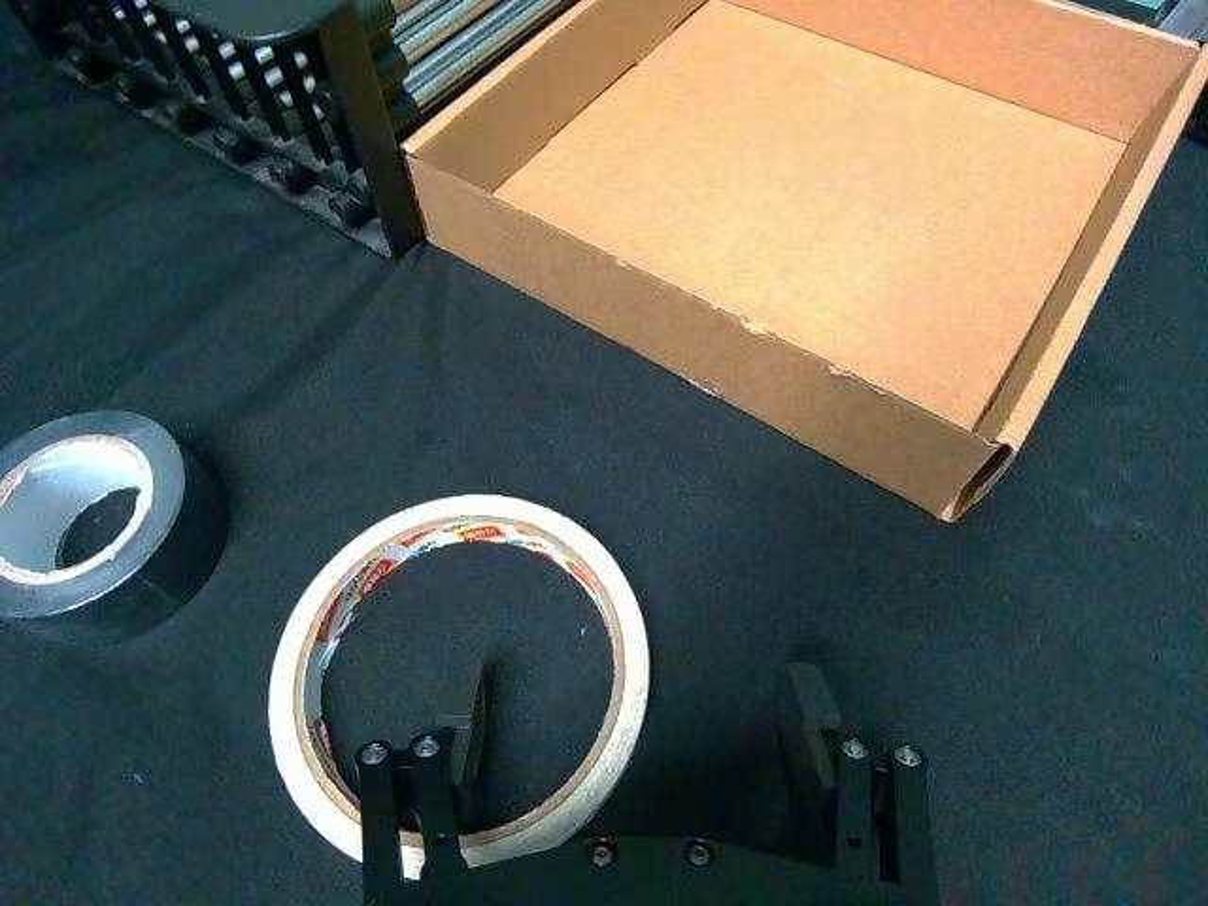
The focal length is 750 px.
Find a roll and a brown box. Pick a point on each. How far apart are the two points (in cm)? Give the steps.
Roll: at (102, 599), depth ≈ 17.5 cm
Brown box: at (854, 212), depth ≈ 27.0 cm
Offset across the image ≈ 24.4 cm
Depth offset = 27.0 - 17.5 = 9.5 cm
Straight-line distance = √(offset across the image² + depth offset²) = √(24.4² + 9.5²) = 26.2 cm
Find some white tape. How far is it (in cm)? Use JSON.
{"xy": [497, 520], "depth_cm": 20.5}
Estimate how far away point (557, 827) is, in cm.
16.7
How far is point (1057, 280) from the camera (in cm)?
24.8
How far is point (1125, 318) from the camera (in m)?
0.24
